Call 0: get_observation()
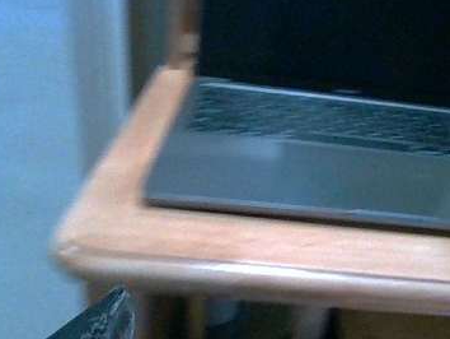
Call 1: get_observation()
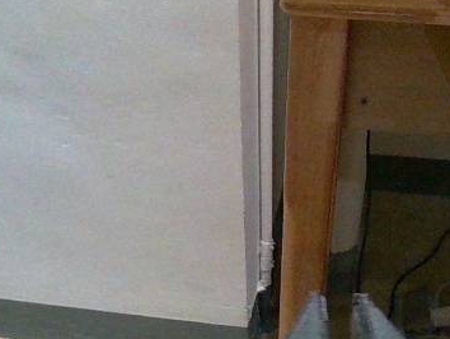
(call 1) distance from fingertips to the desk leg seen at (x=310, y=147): 11.0 inches
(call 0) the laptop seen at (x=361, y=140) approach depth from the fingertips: 11.8 inches
